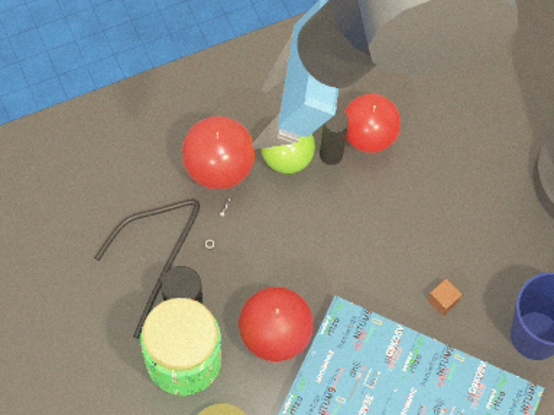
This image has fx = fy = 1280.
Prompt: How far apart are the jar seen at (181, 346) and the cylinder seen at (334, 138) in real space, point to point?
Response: about 0.29 metres

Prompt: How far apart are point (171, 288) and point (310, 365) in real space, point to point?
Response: about 0.16 metres

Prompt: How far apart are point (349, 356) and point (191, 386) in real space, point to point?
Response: about 0.17 metres

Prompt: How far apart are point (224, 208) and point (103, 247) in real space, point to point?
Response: about 0.14 metres

